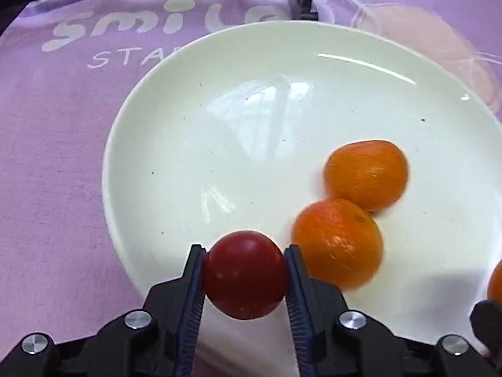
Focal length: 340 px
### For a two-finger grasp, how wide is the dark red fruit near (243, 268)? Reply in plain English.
Maybe 3.0 cm.

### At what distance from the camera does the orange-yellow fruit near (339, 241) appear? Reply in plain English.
Roughly 13.2 cm.

